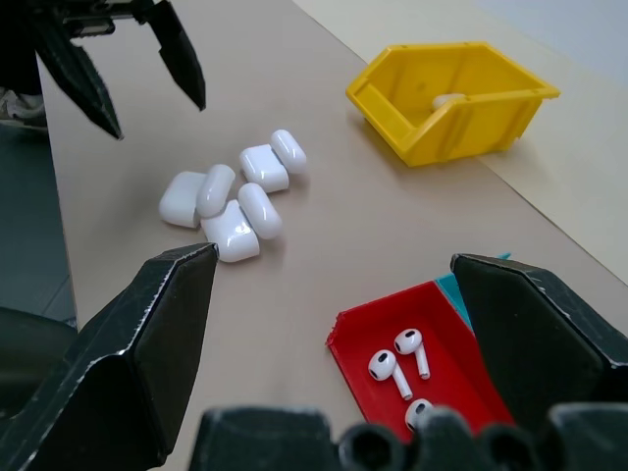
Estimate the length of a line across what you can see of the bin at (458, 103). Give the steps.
True span ≈ 15.2 cm
Edge pixels: (400, 45), (504, 149)
Span in the image = √((504 − 400)² + (149 − 45)²) = 147 px
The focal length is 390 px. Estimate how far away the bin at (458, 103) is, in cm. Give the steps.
Depth = focal length × true span / span in the image = 390 × 15.2 / 147 = 40.3 cm
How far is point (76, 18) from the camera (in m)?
0.226
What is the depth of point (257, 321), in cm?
24.3
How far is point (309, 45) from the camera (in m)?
0.537
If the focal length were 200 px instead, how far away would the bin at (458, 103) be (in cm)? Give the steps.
Depth = focal length × true span / span in the image = 200 × 15.2 / 147 = 20.7 cm
